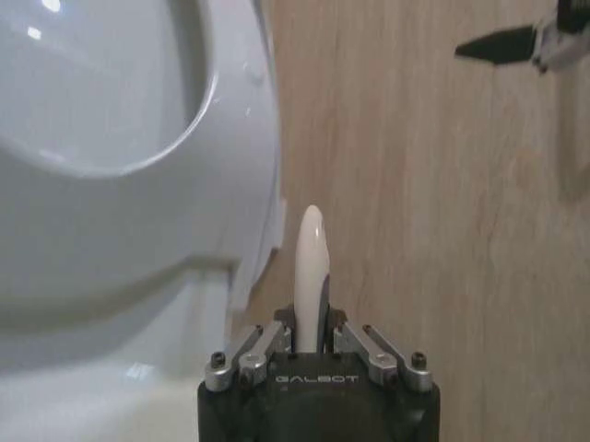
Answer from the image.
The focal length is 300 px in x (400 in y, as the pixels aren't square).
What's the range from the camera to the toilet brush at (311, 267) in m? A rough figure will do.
0.18
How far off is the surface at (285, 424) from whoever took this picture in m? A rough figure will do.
0.10
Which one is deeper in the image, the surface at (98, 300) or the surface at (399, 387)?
surface at (98, 300)
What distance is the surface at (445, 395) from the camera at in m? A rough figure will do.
0.46
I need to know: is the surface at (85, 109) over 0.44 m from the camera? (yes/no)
no
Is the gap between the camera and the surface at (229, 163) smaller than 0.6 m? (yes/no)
yes
